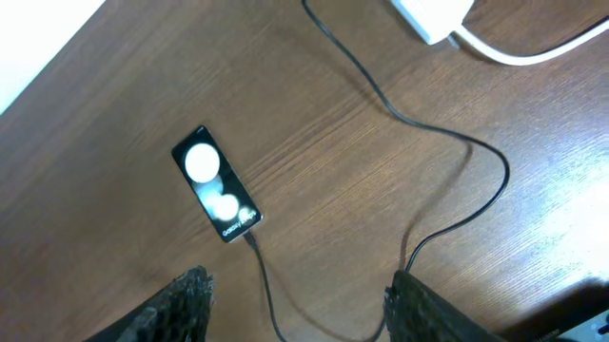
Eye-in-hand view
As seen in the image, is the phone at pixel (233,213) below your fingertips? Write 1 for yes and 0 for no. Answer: 0.
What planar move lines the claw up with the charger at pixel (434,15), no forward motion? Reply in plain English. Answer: 15.1 cm to the right and 8.7 cm up should do it.
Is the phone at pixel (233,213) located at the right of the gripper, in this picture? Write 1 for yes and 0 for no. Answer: 0
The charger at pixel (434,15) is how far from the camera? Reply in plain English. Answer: The depth is 35.4 cm.
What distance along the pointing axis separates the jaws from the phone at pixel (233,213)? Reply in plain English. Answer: About 29.9 cm, forward only.
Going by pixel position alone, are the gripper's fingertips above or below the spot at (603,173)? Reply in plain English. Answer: In the picture, the gripper's fingertips are below the spot at (603,173).
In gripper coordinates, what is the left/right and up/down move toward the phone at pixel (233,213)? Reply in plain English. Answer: Aligning the claw with the phone at pixel (233,213) in gripper coordinates takes 9.8 cm to the left and 16.5 cm down.
